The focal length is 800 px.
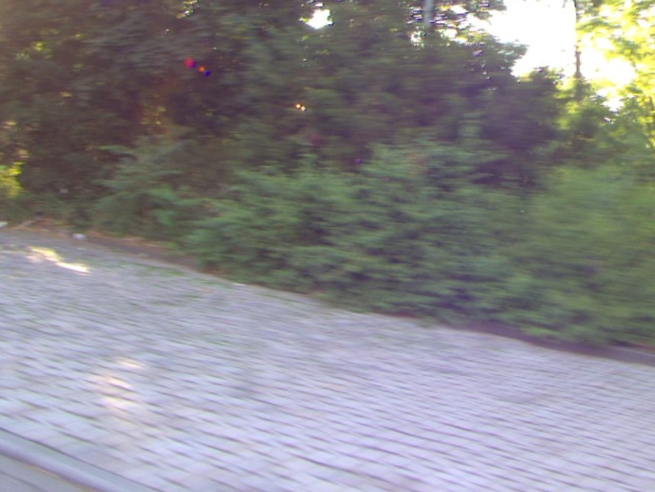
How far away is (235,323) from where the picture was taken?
8.43m

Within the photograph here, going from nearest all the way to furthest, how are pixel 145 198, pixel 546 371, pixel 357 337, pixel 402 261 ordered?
1. pixel 546 371
2. pixel 357 337
3. pixel 402 261
4. pixel 145 198

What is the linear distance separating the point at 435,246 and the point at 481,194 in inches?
33.4

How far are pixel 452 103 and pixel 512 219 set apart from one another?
1798mm

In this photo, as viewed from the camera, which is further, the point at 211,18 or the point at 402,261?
the point at 211,18

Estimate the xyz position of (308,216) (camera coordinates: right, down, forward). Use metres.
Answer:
(-0.22, -0.39, 11.04)

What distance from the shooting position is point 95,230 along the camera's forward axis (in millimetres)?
14977

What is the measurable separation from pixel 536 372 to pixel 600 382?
0.59 meters

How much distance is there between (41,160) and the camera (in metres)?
16.9

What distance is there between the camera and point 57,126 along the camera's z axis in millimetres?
16108

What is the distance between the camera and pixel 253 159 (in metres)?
12.0

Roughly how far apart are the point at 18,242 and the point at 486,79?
26.5 feet

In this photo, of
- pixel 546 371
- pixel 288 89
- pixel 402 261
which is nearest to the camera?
pixel 546 371

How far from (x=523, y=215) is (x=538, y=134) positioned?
3.58 feet

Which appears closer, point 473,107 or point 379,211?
point 379,211

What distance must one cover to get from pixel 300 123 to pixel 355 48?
52.6 inches

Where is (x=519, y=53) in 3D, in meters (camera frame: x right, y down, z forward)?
(2.63, -2.56, 10.68)

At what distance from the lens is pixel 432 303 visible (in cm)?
904

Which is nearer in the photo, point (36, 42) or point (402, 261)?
point (402, 261)

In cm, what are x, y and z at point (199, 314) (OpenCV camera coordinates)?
(-132, 70, 893)

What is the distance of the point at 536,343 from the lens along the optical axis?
8.27 m

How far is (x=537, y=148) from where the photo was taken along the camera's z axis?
1100cm

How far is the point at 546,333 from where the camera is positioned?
8.07 m
